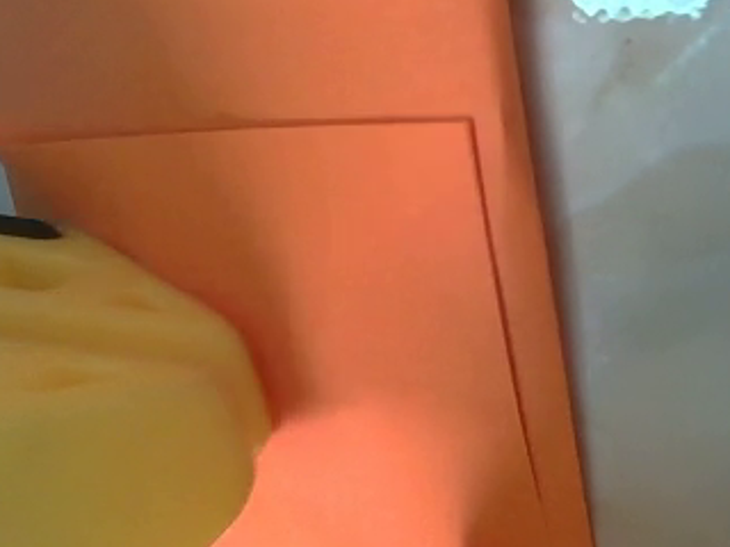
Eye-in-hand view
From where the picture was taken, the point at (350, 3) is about 76 mm away.
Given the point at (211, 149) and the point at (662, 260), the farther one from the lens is the point at (211, 149).
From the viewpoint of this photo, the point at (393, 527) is 93 mm away.
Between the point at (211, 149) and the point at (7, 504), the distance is 40 mm.
